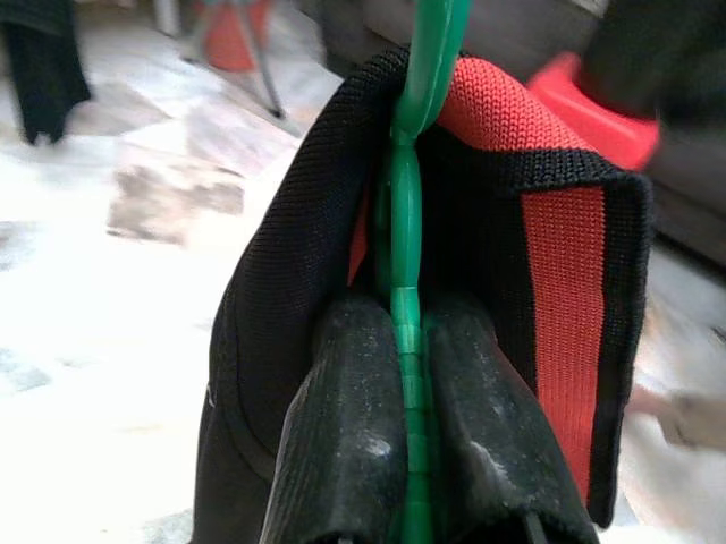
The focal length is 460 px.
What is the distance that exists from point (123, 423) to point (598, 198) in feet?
2.78

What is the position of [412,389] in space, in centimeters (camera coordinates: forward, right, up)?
(7.0, 0.7, -1.8)

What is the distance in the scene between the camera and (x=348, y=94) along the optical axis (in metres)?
0.07

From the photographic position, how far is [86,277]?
876mm

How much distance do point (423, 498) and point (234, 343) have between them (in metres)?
0.05

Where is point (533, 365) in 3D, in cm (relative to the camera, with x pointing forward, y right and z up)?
(9.3, 3.4, -1.9)

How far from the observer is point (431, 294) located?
88mm

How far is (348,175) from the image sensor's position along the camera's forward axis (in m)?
0.08

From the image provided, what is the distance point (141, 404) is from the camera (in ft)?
2.53

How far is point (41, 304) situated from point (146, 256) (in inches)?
7.82

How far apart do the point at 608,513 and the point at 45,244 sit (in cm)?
105.8

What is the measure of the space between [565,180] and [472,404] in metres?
0.04

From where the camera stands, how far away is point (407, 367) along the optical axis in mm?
74

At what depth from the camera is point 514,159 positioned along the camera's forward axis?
7.3 cm

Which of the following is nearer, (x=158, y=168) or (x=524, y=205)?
(x=524, y=205)

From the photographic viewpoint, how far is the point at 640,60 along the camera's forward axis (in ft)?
2.79

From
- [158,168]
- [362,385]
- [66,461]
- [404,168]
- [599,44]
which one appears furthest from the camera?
[158,168]

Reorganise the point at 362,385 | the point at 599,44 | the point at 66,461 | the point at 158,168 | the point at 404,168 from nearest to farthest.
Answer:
1. the point at 362,385
2. the point at 404,168
3. the point at 66,461
4. the point at 599,44
5. the point at 158,168

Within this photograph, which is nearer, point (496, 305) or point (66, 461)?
point (496, 305)

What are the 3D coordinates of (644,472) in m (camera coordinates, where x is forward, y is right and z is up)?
(0.886, 0.540, -0.388)

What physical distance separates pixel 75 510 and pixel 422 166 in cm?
81.2

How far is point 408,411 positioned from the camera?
0.07 metres

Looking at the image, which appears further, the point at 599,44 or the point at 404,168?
the point at 599,44
